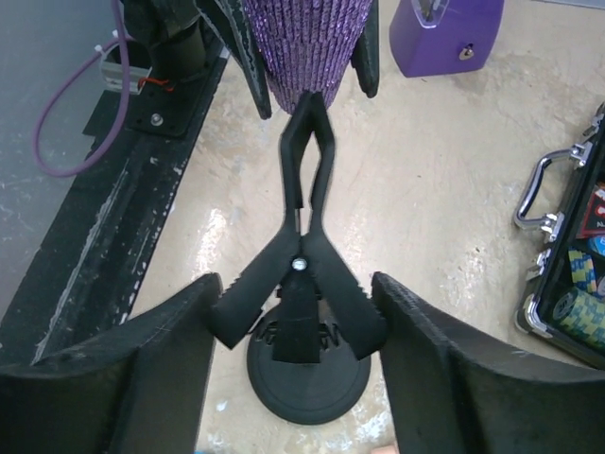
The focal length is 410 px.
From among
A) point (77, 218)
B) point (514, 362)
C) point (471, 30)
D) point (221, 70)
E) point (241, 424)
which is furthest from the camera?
point (221, 70)

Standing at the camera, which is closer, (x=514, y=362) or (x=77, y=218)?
(x=514, y=362)

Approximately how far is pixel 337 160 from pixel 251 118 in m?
0.114

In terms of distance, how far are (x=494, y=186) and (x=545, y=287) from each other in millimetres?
128

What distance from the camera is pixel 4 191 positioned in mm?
430

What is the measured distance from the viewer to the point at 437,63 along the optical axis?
0.491m

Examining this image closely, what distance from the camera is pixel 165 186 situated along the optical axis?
0.438 m

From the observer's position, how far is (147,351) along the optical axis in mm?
78

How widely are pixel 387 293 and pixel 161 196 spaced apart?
36.4 centimetres

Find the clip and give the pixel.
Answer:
(304, 218)

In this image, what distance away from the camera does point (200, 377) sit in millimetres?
111

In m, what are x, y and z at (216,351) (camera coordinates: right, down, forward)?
(-0.078, 0.113, 0.370)

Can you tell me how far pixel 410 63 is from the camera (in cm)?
49.1

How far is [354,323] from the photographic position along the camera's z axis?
0.114 metres

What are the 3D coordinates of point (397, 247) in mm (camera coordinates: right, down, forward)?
(95, 20, 414)

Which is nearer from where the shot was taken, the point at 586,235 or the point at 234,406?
the point at 234,406

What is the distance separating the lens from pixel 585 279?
1.178 ft

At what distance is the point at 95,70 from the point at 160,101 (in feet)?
0.343
